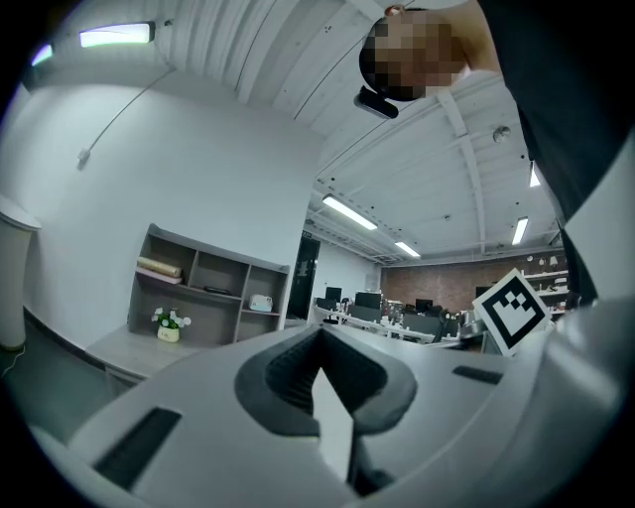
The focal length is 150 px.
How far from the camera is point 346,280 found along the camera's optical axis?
4.302 metres

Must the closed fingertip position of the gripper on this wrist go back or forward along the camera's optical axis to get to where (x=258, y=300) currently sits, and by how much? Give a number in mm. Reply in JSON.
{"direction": "forward", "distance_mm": 737}

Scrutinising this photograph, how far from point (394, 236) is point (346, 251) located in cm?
151.9

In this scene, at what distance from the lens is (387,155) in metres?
1.479

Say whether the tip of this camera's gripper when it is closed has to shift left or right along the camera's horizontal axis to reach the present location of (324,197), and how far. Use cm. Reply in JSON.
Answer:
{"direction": "right", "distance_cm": 9.5}

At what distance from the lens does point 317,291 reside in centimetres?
376.6

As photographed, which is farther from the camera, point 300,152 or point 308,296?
point 308,296

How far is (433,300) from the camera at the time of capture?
3590 millimetres

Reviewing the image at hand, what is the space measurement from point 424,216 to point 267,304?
2.945 meters

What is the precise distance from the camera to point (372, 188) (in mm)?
2078

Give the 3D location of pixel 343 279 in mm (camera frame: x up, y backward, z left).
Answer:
(-713, -4247, -767)

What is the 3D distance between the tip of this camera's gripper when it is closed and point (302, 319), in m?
3.735

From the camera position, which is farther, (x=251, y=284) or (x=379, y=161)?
(x=379, y=161)

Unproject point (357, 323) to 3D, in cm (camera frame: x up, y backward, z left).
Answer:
(-123.4, -247.0, -71.8)

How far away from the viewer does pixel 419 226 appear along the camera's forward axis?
2.750 metres

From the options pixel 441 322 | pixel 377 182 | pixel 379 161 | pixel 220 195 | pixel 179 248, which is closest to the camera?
pixel 179 248

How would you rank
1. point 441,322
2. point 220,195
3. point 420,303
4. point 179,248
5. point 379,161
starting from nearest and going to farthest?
point 179,248, point 220,195, point 441,322, point 379,161, point 420,303

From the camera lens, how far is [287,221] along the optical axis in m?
1.088

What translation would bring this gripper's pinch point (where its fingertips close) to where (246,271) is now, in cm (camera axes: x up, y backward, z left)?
(-4.5, -71.8, 42.3)

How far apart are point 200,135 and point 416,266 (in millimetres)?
5421

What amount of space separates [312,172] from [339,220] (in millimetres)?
2004

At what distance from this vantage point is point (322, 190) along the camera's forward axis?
2218 mm

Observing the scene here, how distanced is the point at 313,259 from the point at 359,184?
2370mm

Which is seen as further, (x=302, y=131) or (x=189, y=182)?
(x=302, y=131)

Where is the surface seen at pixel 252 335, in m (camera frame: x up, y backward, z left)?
(-0.533, -0.866, 0.424)

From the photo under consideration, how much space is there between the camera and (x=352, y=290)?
172.32 inches

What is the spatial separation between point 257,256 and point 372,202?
2197mm
